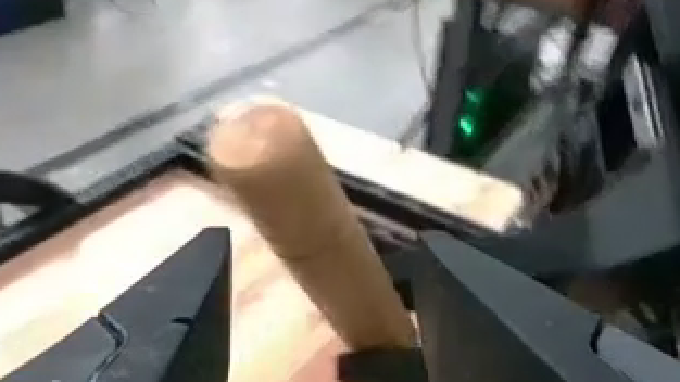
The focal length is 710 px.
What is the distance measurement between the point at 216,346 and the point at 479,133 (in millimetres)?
1941

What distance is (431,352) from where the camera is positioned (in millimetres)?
100

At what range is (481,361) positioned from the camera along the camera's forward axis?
8.4 centimetres

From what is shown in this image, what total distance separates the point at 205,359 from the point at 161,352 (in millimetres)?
17

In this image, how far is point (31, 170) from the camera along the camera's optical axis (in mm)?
2279

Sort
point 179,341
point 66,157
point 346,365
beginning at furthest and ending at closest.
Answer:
point 66,157 > point 346,365 > point 179,341

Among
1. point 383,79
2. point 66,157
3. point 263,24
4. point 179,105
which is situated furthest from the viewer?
point 263,24

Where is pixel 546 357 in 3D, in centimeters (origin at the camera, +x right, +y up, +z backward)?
(1.9, -1.6, -7.1)

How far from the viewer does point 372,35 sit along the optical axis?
3.735 meters

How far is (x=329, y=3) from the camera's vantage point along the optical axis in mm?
4188

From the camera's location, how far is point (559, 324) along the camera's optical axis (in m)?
0.078

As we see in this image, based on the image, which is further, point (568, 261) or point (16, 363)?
point (16, 363)

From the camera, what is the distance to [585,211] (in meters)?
0.173

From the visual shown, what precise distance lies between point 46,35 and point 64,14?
33.1 cm

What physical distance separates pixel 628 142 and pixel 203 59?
319.6 cm

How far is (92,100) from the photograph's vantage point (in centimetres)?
277.7

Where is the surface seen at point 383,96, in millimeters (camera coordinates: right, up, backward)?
(179, 408, -3046)

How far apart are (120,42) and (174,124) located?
0.989m

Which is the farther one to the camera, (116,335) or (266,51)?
(266,51)

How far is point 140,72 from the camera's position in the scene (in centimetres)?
308.9

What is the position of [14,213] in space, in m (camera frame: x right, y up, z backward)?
(-0.283, -0.020, -0.585)

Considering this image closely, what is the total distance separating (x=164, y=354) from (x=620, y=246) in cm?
12.5

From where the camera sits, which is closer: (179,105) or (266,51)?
(179,105)
